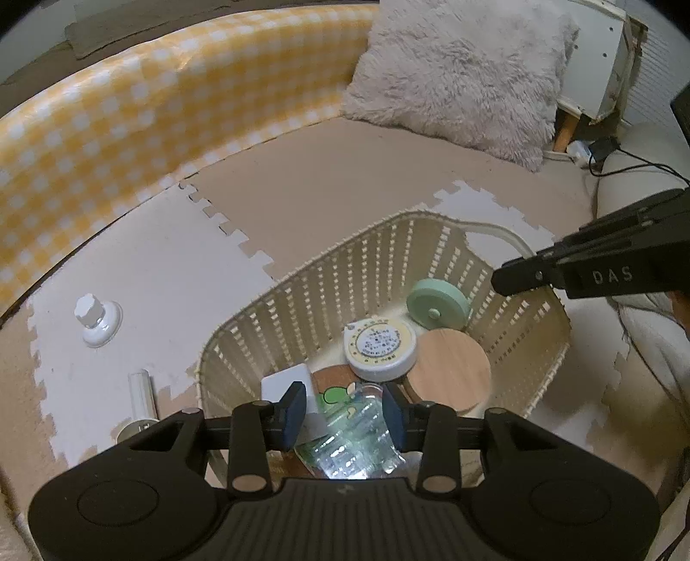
Of the point at (86, 364) and the point at (378, 100), which has the smaller depth?
1) the point at (378, 100)
2) the point at (86, 364)
2
camera distance: the wooden disc located at (451, 370) less than the point at (202, 265)?
1) No
2) Yes
2
depth of the cream slatted basket located at (512, 328)
1) 11.4 centimeters
2) 68.1 centimeters
3) 20.7 centimeters
4) 37.5 centimeters
3
Estimate depth: the mint round case located at (436, 297).
1) 50.9 centimeters
2) 23.3 centimeters
3) 10.6 centimeters
4) 4.8 centimeters
2
From the camera's point of view, which is nearer: the point at (230, 200) or the crumpled plastic bottle located at (354, 436)?
1) the point at (230, 200)
2) the crumpled plastic bottle located at (354, 436)
2
Checking: how far is the round yellow-white tape measure located at (382, 347) from my camera right now?
1) 22.2 centimeters
2) 39.8 centimeters
1
Determine whether the point at (557, 310) or the point at (461, 322) is closer to the camera.
1) the point at (557, 310)
2) the point at (461, 322)
1
what is distance of the point at (559, 312) to the camera
1) 16.3 centimeters
2) 8.0 centimeters
1
